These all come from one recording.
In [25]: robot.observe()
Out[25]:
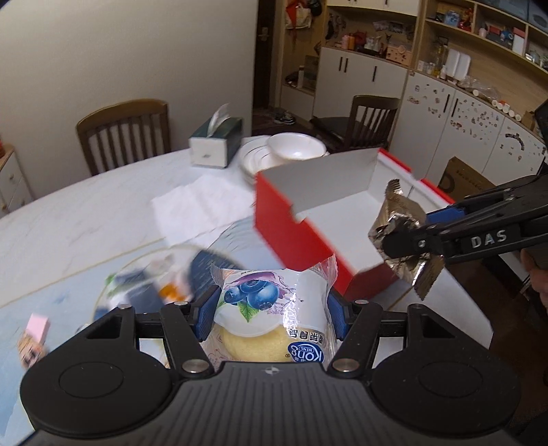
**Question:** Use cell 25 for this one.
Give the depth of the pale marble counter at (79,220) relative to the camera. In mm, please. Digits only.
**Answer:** 409

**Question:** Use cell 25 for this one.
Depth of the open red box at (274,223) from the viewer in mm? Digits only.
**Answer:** 358

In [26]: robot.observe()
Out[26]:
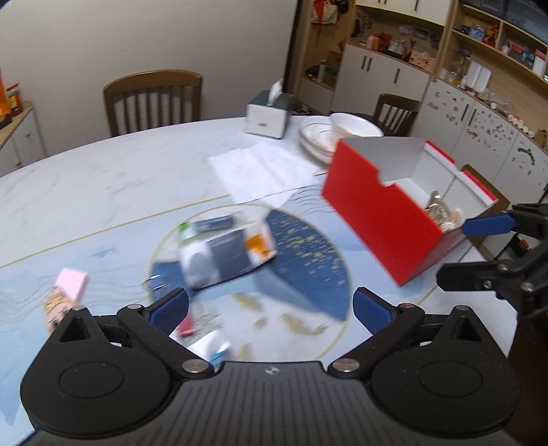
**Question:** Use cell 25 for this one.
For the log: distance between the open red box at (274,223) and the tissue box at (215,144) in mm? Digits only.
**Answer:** 266

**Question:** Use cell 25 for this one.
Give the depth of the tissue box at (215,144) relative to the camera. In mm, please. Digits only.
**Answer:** 520

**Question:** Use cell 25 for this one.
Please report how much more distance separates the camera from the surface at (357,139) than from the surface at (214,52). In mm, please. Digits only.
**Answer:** 509

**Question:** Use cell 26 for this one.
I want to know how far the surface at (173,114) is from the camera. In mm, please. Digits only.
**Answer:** 1052

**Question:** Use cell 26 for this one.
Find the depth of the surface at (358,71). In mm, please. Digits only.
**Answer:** 2029

